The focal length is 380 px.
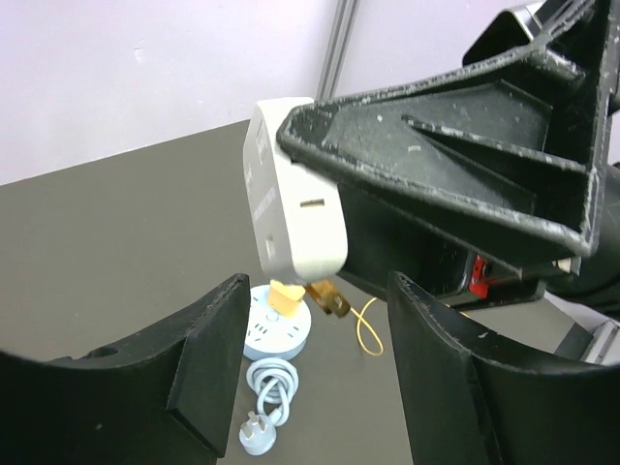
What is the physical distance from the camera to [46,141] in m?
0.569

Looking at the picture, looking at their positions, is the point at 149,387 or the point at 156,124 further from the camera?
the point at 156,124

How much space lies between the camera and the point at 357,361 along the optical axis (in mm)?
498

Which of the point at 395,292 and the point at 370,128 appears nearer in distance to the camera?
the point at 370,128

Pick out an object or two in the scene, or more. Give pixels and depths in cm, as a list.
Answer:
- light-blue round disc [276, 335]: 46.4 cm
- plug [283, 297]: 46.5 cm

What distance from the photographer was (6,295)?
1.502ft

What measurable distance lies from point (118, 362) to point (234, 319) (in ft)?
0.195

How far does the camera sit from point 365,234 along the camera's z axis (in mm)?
175

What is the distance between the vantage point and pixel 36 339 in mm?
432

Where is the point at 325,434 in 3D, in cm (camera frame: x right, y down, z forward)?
(1.3, 23.0, 43.0)

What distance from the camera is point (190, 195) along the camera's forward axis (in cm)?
63.5

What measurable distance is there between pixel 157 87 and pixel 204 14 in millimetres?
143

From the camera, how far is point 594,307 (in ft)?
0.520

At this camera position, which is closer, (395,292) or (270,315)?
(395,292)

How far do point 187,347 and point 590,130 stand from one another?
0.384 feet

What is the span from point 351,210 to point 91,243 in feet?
1.599

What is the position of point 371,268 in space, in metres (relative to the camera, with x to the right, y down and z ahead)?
(0.026, 0.016, 0.172)

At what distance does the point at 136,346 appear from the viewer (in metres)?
0.078
